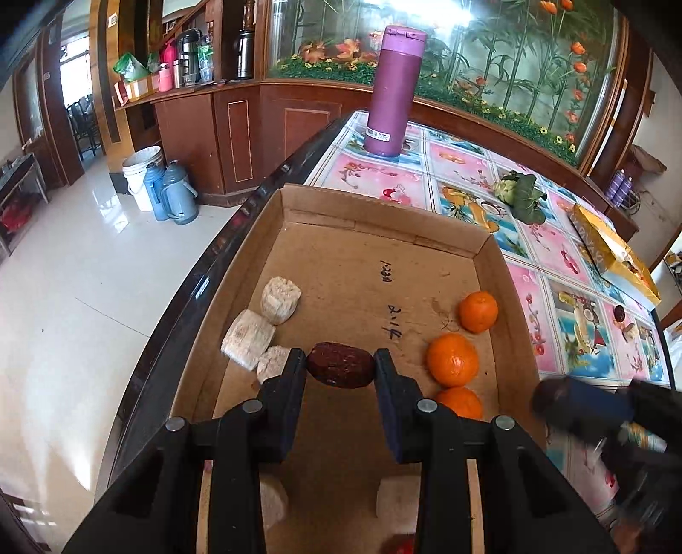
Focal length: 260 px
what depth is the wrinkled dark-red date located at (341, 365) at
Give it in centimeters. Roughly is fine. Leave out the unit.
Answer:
11
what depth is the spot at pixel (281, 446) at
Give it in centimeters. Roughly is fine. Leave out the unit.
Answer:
7
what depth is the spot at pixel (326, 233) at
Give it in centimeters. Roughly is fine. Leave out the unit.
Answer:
23
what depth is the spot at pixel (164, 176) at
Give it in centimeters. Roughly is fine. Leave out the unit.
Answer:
108
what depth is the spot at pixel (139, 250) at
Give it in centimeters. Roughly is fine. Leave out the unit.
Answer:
115
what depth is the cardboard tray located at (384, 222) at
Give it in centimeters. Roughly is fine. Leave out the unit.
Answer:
23
